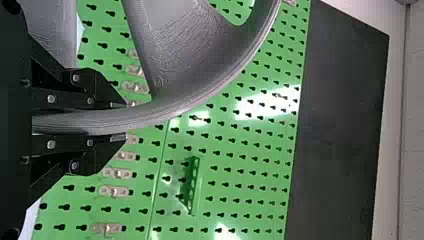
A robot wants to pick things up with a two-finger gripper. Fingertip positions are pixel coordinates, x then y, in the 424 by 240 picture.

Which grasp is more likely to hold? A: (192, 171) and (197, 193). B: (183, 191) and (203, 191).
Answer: B

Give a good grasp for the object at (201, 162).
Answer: [[183, 183], [205, 182]]

